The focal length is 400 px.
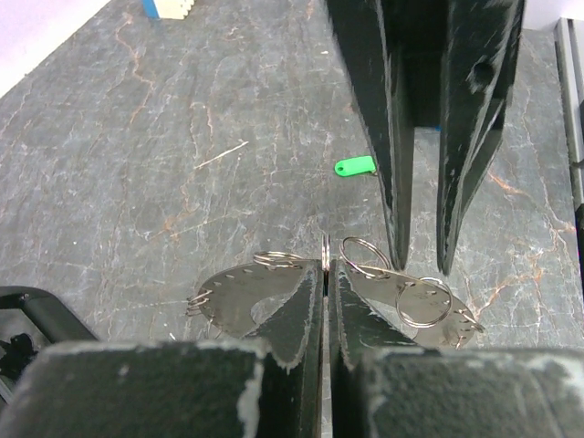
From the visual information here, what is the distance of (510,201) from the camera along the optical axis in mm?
397

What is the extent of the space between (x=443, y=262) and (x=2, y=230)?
436 millimetres

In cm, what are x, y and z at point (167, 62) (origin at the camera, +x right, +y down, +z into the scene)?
(-17.1, -21.7, 56.6)

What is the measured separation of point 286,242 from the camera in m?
0.389

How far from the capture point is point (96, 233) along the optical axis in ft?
1.345

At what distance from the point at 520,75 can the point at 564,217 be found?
239 millimetres

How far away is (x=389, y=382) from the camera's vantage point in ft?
0.102

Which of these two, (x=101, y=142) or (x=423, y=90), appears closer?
(x=423, y=90)

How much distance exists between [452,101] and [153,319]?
1.017 feet

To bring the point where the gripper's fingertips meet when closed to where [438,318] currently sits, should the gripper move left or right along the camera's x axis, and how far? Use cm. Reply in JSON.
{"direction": "right", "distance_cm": 5.2}

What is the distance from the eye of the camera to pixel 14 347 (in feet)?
1.002

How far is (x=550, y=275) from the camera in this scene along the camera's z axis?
348 millimetres

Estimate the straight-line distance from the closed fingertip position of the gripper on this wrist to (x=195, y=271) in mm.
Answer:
253

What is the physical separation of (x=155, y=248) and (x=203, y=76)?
0.874 feet

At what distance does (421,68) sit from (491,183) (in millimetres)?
303

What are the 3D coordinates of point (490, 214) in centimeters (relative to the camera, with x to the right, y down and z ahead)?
(20.5, -0.4, 38.9)

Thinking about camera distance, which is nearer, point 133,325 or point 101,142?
point 133,325

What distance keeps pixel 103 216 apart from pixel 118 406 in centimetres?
42.8

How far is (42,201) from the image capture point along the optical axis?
1.437ft

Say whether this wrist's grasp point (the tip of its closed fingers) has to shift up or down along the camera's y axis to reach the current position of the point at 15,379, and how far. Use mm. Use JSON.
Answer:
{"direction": "down", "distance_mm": 92}

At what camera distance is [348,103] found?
49.7cm

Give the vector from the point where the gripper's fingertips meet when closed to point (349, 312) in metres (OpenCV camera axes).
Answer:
(0.001, 0.003, -0.054)

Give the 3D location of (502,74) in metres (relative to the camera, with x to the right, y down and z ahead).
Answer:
(0.086, -0.059, 0.153)

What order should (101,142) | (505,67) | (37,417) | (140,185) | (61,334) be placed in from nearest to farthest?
1. (37,417)
2. (505,67)
3. (61,334)
4. (140,185)
5. (101,142)

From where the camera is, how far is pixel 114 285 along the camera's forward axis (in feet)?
1.234

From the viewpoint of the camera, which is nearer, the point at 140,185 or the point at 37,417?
the point at 37,417

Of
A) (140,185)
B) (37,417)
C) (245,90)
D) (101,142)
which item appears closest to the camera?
(37,417)
